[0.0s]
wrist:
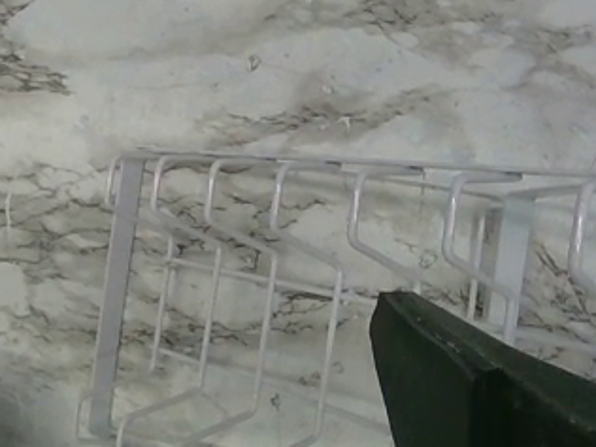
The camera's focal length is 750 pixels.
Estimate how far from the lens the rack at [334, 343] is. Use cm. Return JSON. {"answer_cm": 39.4}
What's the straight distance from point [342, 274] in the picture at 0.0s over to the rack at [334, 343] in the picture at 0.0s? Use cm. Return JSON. {"answer_cm": 3.7}
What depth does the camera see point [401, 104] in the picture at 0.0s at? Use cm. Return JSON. {"answer_cm": 39.4}
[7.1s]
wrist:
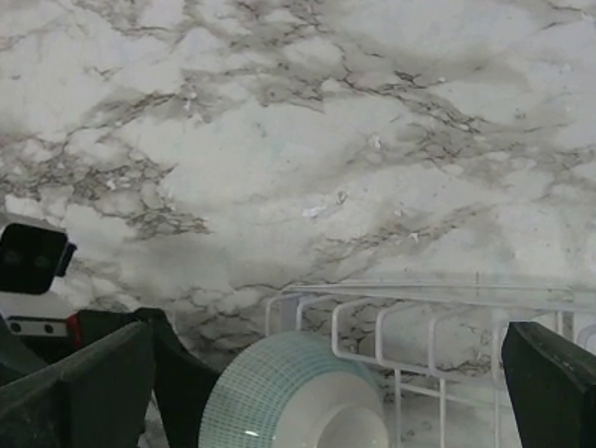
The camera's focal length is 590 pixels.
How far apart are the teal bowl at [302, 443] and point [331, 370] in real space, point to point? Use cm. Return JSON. {"answer_cm": 3.7}
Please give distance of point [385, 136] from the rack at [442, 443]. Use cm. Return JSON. {"answer_cm": 21.1}
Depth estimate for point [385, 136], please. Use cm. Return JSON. {"answer_cm": 40.7}
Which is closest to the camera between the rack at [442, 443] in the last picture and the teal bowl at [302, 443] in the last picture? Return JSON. {"answer": "teal bowl"}
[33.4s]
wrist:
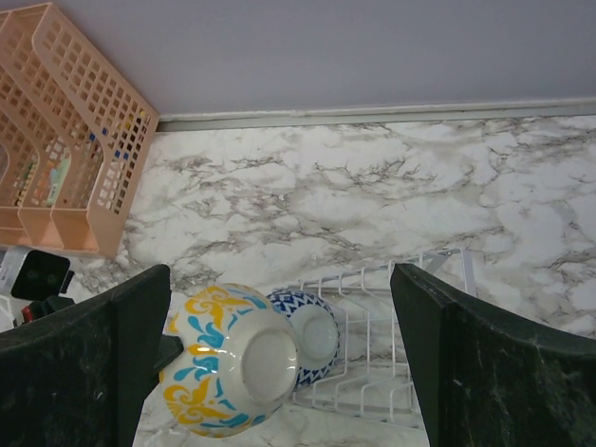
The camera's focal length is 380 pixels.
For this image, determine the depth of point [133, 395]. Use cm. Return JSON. {"answer_cm": 11.4}
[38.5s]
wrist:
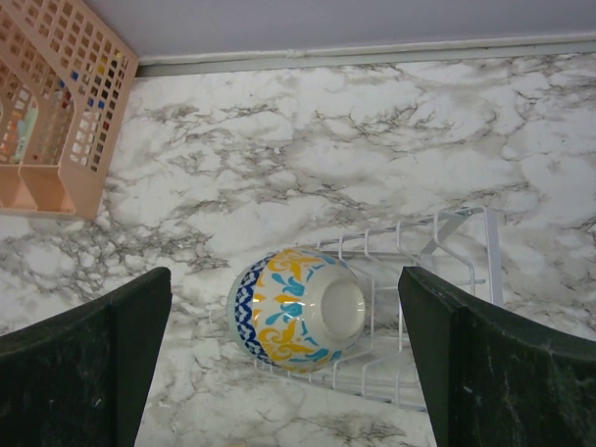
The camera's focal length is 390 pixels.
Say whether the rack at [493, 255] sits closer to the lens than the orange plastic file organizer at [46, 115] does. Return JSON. {"answer": true}
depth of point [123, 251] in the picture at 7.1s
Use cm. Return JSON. {"answer_cm": 46.9}
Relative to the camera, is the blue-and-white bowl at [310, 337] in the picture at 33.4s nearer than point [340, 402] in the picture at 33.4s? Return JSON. {"answer": true}
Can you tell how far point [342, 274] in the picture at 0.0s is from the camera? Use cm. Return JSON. {"answer_cm": 39.2}
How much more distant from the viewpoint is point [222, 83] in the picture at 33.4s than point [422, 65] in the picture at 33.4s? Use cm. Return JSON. {"answer_cm": 11.2}
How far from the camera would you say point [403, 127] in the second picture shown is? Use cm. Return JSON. {"answer_cm": 40.3}
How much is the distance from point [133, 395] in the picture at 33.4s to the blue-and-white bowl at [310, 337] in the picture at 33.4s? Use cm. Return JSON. {"answer_cm": 29.5}
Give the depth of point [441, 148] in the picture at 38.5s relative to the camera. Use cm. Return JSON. {"answer_cm": 51.4}
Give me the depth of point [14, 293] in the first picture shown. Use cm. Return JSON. {"answer_cm": 39.9}
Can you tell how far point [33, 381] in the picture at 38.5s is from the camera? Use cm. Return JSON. {"answer_cm": 7.3}
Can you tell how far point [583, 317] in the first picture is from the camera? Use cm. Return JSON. {"answer_cm": 39.0}
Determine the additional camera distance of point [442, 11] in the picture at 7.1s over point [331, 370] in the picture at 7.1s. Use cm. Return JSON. {"answer_cm": 11.1}
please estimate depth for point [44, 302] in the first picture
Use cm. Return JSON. {"answer_cm": 39.9}
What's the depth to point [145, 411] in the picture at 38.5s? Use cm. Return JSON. {"answer_cm": 53.2}
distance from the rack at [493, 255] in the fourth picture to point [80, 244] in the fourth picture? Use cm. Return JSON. {"answer_cm": 62.4}
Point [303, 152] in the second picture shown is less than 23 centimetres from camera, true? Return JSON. {"answer": false}
